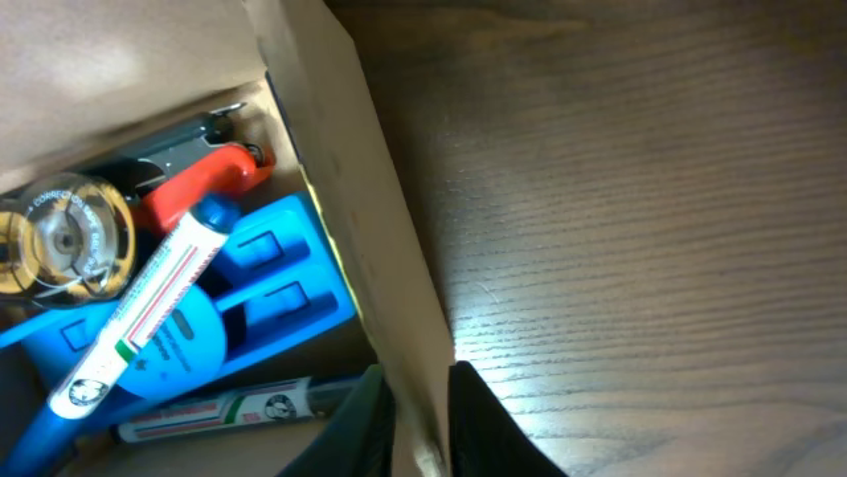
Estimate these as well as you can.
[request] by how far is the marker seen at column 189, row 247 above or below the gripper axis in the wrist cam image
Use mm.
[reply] up 13 millimeters
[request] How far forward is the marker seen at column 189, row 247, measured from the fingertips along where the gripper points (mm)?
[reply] 48 millimeters
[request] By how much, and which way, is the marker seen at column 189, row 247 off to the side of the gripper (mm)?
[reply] left 72 millimeters
